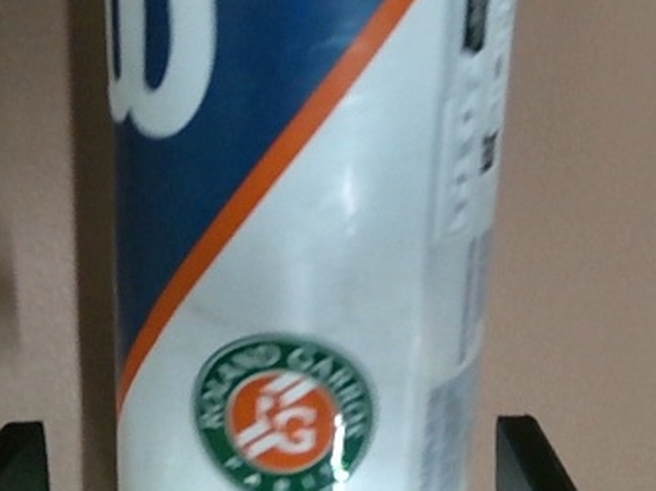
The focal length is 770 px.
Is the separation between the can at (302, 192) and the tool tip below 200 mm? yep
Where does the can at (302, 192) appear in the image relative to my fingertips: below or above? above
